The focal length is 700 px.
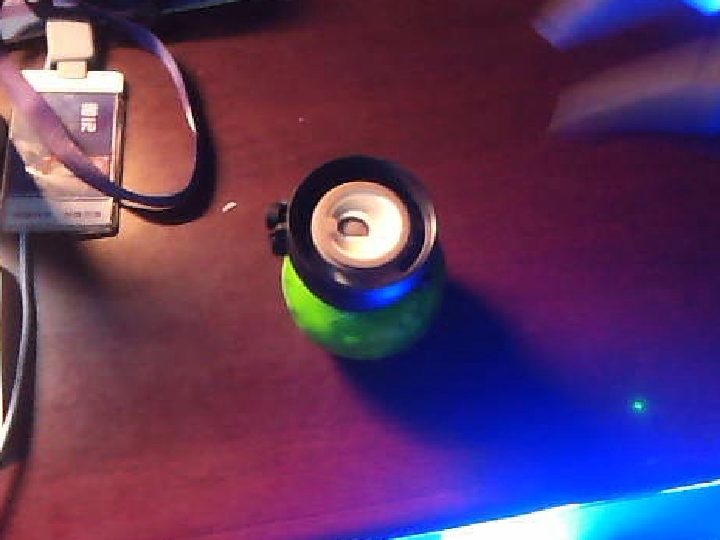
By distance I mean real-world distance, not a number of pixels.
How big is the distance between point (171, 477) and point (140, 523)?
0.081ft

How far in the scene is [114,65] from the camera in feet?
1.472

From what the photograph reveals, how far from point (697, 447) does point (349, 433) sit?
7.28 inches

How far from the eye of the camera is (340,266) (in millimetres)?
284

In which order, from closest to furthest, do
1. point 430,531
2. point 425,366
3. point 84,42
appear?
1. point 430,531
2. point 425,366
3. point 84,42

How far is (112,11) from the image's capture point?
0.445m

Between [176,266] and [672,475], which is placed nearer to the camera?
[672,475]

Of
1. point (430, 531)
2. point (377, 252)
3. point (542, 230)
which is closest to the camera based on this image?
point (377, 252)

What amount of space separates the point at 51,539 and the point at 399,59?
13.08 inches

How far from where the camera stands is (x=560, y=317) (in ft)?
1.280

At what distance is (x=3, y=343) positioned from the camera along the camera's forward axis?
1.220 feet

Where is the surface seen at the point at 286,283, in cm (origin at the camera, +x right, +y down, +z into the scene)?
(-3.5, 0.6, 33.7)

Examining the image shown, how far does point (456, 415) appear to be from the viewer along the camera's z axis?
1.212 feet

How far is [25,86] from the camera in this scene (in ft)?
1.404

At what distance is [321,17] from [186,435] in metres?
0.276

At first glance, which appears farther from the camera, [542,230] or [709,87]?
[542,230]

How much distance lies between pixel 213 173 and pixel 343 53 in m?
0.116

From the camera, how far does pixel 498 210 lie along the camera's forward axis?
415mm

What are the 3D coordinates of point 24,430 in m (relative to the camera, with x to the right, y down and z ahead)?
(-0.167, 0.080, 0.366)

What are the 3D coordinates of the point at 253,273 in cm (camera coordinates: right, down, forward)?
(-5.9, 0.2, 39.8)

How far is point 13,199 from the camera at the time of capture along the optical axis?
407mm

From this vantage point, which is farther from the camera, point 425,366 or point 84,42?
point 84,42

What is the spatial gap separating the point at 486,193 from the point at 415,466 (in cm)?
16.6
